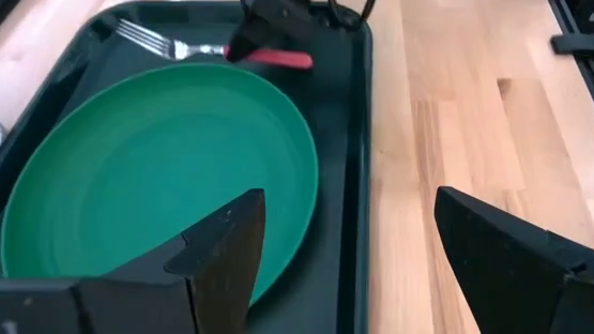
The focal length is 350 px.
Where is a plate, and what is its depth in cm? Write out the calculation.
Pixel: (157, 184)
Edges: (28, 161), (316, 192)
Size in pixels = sqrt((316 - 28)**2 + (192 - 161)**2) = 290 px
Physical size ~ 25.1 cm
Distance from the camera = focal length * physical size / size in pixels = 350 * 25.1 / 290 = 30.3 cm
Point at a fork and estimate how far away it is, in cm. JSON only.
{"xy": [204, 50], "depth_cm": 41.8}
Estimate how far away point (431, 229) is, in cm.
29.2
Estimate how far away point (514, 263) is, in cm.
7.0
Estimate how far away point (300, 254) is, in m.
0.285
